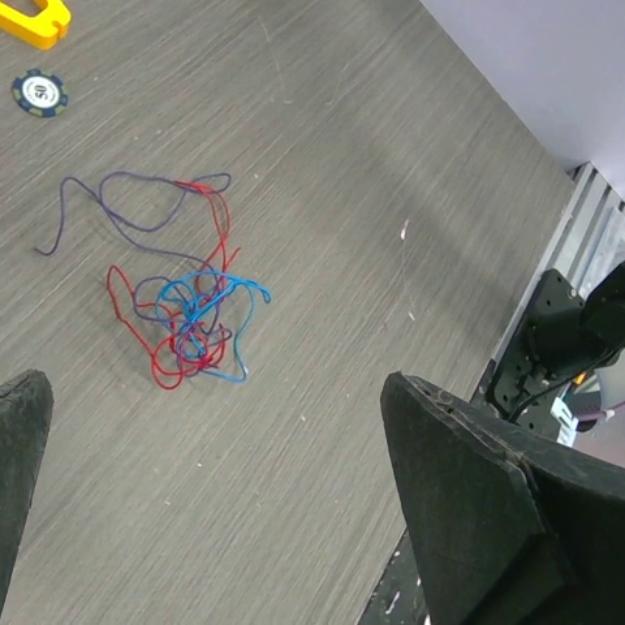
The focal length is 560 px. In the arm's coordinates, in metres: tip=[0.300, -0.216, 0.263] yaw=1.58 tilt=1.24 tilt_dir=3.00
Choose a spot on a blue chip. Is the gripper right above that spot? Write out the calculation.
Blue chip: pixel (38, 87)
Where the gripper would land: (74, 457)
Error right in the picture ~ -0.054 m
Error up in the picture ~ 0.271 m
Picture right, in the arm's axes = (cos(yaw), sin(yaw)) = (cos(1.58), sin(1.58)) = (-0.009, 1.000)
Picture up, in the arm's axes = (-sin(yaw), cos(yaw)) = (-1.000, -0.009)
Move = error right * picture right + error up * picture up = -0.054 * (-0.009, 1.000) + 0.271 * (-1.000, -0.009) = (-0.271, -0.056) m
New position = tip + move = (0.300, -0.216) + (-0.271, -0.056) = (0.029, -0.272) m
Length of the move = sqrt((-0.271)**2 + (-0.056)**2) = 0.277 m
Lined up (within 0.02 m)? 0.277 >= 0.02, so no
